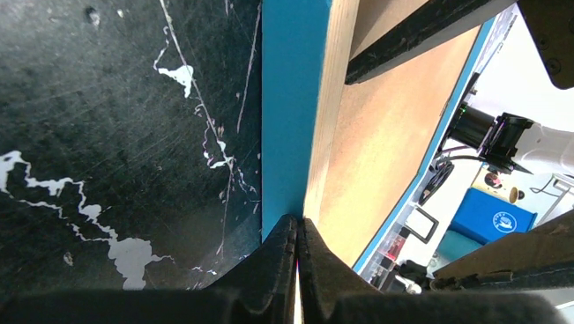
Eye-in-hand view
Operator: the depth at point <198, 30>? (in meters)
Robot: I'd say 0.084 meters.
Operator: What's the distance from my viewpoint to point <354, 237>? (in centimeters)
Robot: Roughly 32.0 centimeters from the viewpoint.
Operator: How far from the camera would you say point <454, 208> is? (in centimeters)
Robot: 254.8 centimeters.
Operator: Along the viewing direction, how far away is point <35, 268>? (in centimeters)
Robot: Depth: 7.7 centimeters.
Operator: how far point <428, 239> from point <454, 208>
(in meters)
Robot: I'd say 0.288 meters.
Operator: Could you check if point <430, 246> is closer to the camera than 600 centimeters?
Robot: yes
